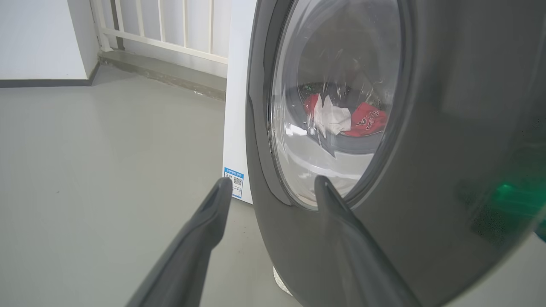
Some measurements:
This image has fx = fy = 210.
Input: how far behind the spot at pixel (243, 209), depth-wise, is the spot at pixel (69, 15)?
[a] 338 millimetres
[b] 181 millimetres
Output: [a] 338 millimetres
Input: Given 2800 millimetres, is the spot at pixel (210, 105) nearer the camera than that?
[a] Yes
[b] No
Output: [a] Yes
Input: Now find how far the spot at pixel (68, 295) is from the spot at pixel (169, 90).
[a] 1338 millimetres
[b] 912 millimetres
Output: [a] 1338 millimetres
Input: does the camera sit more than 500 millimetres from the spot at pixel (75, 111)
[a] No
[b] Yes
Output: [b] Yes
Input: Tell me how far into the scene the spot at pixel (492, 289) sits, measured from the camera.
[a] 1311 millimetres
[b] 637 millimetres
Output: [b] 637 millimetres
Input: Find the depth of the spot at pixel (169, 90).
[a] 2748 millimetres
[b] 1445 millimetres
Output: [b] 1445 millimetres
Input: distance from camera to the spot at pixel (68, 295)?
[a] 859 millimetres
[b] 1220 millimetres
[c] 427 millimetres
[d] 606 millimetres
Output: [c] 427 millimetres
